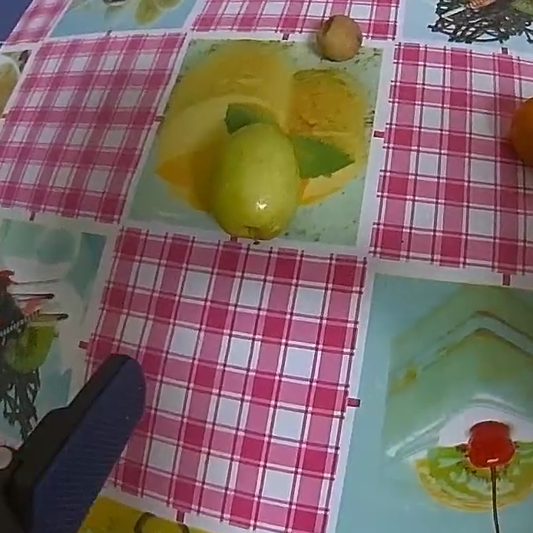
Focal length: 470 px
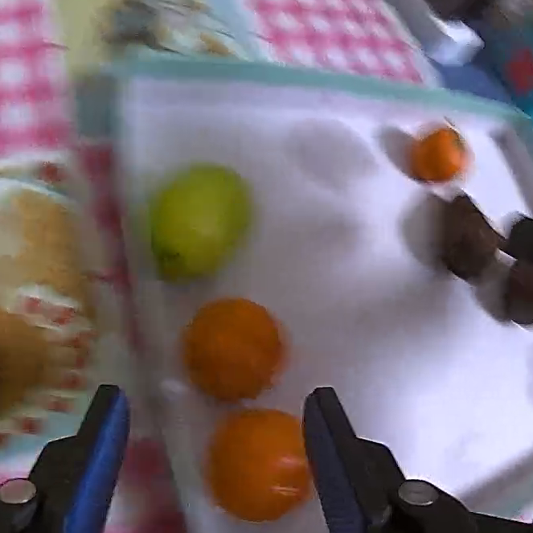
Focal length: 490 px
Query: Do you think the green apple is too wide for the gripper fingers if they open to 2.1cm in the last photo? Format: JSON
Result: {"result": true}
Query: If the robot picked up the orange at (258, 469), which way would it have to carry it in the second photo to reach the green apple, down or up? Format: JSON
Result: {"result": "up"}
